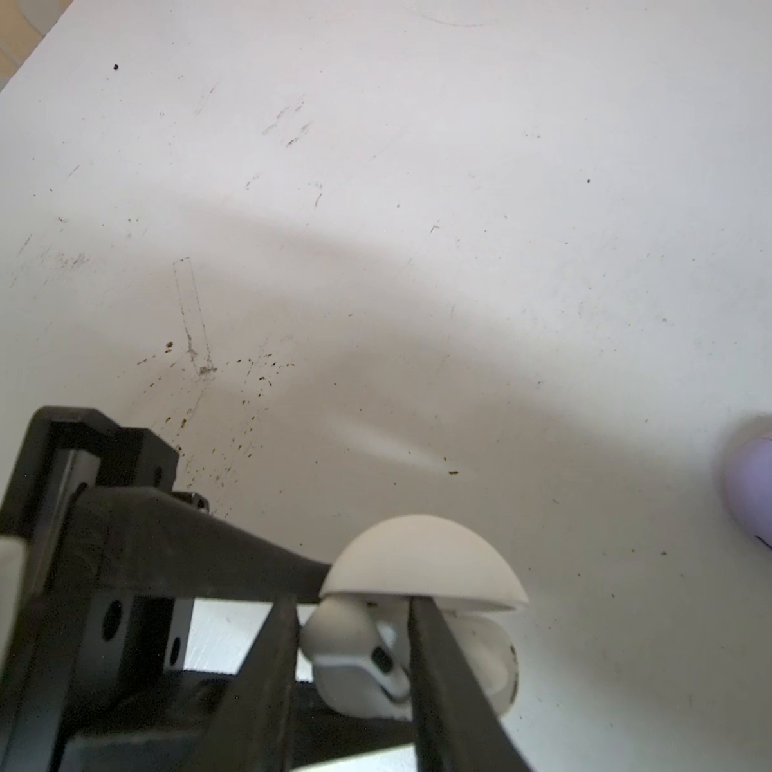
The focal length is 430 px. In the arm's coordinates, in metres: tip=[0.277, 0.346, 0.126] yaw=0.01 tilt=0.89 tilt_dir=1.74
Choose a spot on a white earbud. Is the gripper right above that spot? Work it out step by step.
White earbud: pixel (346, 635)
Where the gripper would land: (347, 624)
Error right in the image ≈ 0.000 m
Error up in the image ≈ -0.002 m
Image right, in the arm's axes = (cos(yaw), sin(yaw)) = (cos(0.01), sin(0.01)) = (1.000, 0.010)
Image up, in the arm's axes = (-sin(yaw), cos(yaw)) = (-0.010, 1.000)
Move = error right × image right + error up × image up = 0.000 × (1.000, 0.010) + (-0.002) × (-0.010, 1.000) = (0.000, -0.002) m
Goal = tip + move = (0.277, 0.346) + (0.000, -0.002) = (0.277, 0.344) m
Distance to move = √(0.000² + (-0.002)²) = 0.002 m
Lined up (within 0.02 m)? 0.002 < 0.02, so yes
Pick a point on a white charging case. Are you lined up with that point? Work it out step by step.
White charging case: pixel (420, 558)
Where the gripper would land: (347, 624)
Error right in the image ≈ 0.017 m
Error up in the image ≈ 0.012 m
Image right, in the arm's axes = (cos(yaw), sin(yaw)) = (cos(0.01), sin(0.01)) = (1.000, 0.010)
Image up, in the arm's axes = (-sin(yaw), cos(yaw)) = (-0.010, 1.000)
Move = error right × image right + error up × image up = 0.017 × (1.000, 0.010) + 0.012 × (-0.010, 1.000) = (0.017, 0.012) m
Goal = tip + move = (0.277, 0.346) + (0.017, 0.012) = (0.294, 0.358) m
Distance to move = √(0.017² + 0.012²) = 0.021 m
Lined up (within 0.02 m)? 0.021 ≥ 0.02, so no
